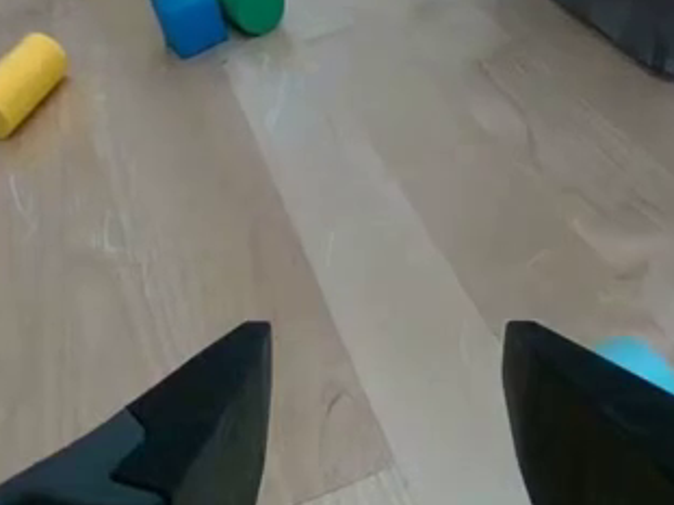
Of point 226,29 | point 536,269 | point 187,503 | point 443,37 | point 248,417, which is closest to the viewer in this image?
point 187,503

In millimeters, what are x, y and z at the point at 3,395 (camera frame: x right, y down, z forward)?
(-121, 52, 252)

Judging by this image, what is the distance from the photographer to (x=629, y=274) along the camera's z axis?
24.2cm

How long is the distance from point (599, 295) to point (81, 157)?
0.25 meters

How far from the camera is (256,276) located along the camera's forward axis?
0.27m

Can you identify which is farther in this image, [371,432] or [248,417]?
[371,432]

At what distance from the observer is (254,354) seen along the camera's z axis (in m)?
0.09

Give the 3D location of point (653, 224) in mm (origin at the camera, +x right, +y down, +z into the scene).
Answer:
(114, -10, 256)

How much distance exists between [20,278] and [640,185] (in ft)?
0.83

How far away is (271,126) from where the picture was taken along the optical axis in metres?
0.34

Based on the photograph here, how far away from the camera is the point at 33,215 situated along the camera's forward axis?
321mm

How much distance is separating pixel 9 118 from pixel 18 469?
0.20 m

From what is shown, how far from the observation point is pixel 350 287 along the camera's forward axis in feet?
0.85

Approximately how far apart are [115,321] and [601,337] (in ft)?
0.57

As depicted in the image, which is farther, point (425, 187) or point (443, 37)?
point (443, 37)

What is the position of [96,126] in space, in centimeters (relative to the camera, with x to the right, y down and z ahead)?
(-12.7, -6.6, 36.4)

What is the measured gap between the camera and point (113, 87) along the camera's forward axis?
390 millimetres

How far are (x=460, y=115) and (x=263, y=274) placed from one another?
119mm

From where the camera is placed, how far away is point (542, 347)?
9.3 cm

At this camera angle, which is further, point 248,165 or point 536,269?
point 248,165

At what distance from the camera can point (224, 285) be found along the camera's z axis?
10.68 inches

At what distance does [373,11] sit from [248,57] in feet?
0.25

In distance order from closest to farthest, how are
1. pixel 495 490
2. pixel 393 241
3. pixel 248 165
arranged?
pixel 495 490 < pixel 393 241 < pixel 248 165
